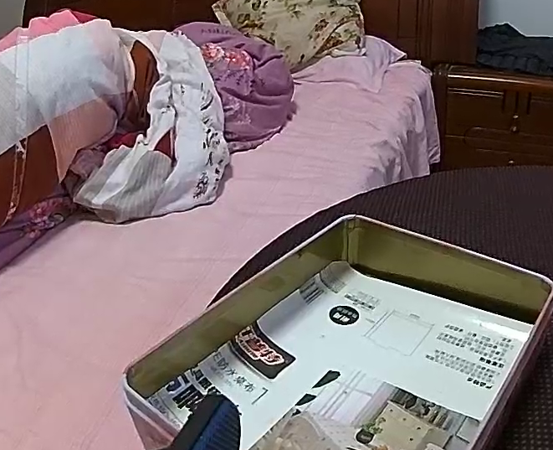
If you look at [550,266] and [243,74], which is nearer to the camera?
[550,266]

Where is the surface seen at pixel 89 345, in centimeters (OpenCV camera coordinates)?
(-22.5, 13.3, 56.8)

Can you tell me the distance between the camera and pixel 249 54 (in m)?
1.145

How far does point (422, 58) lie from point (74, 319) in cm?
140.0

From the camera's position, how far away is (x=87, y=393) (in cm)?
50.0

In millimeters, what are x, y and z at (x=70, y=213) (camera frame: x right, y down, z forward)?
(-370, -26, 870)

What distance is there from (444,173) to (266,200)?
38.9 centimetres

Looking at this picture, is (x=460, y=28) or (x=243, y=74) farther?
(x=460, y=28)

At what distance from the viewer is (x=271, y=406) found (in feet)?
0.857

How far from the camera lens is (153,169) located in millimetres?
834

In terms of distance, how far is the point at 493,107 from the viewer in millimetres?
1482

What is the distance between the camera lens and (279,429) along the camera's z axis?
24.7 cm

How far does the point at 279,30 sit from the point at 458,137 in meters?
0.664

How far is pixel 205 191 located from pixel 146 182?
3.93 inches

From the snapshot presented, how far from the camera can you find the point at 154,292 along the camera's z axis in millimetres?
649

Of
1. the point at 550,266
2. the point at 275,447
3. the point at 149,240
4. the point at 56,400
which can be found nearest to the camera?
the point at 275,447

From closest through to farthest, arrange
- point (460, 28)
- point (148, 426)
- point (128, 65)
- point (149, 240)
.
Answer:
point (148, 426)
point (149, 240)
point (128, 65)
point (460, 28)

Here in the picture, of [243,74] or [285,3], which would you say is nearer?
[243,74]

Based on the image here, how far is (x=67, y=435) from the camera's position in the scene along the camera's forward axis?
17.74 inches

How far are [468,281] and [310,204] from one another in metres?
0.516

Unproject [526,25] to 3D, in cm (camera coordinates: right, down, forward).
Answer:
(88.5, -76.7, 165.8)

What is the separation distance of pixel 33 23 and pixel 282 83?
1.870 ft

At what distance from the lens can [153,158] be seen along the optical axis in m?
0.838
